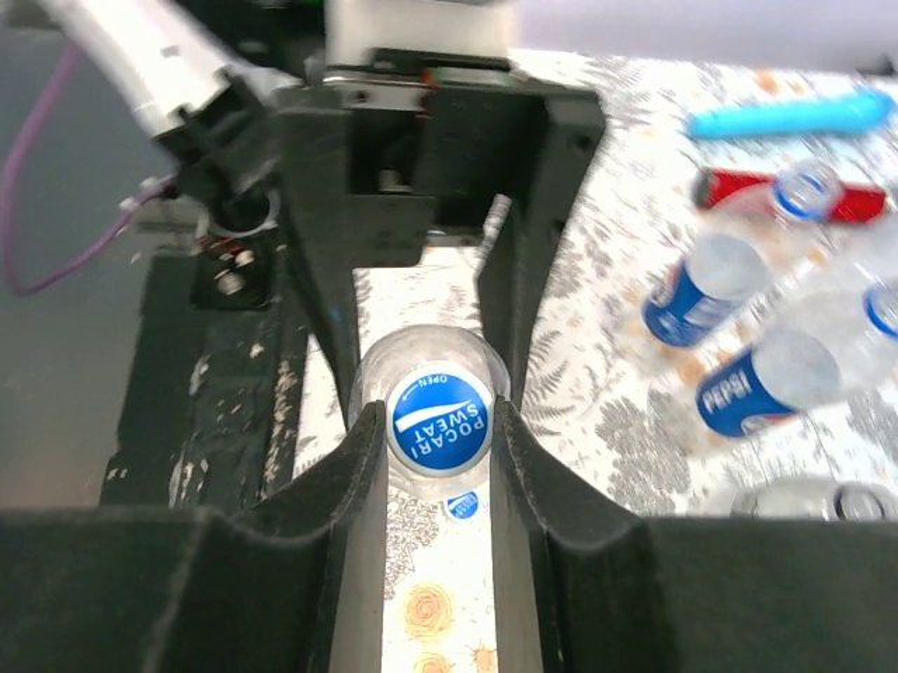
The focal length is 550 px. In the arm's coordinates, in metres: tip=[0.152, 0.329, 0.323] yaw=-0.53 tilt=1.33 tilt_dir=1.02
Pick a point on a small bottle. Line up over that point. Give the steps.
Small bottle: pixel (438, 377)
Where the gripper would land: (444, 413)
Error right in the picture ≈ -0.002 m
Error up in the picture ≈ 0.006 m
Picture right, in the arm's axes = (cos(yaw), sin(yaw)) = (cos(-0.53), sin(-0.53)) = (0.863, -0.506)
Picture up, in the arm's axes = (-sin(yaw), cos(yaw)) = (0.506, 0.863)
Move = error right * picture right + error up * picture up = -0.002 * (0.863, -0.506) + 0.006 * (0.506, 0.863) = (0.001, 0.006) m
New position = tip + move = (0.152, 0.329) + (0.001, 0.006) = (0.153, 0.335) m
Distance to move = sqrt(0.001^2 + 0.006^2) = 0.006 m
Lined up before the move (within 0.02 m)? 0.006 < 0.02, so yes
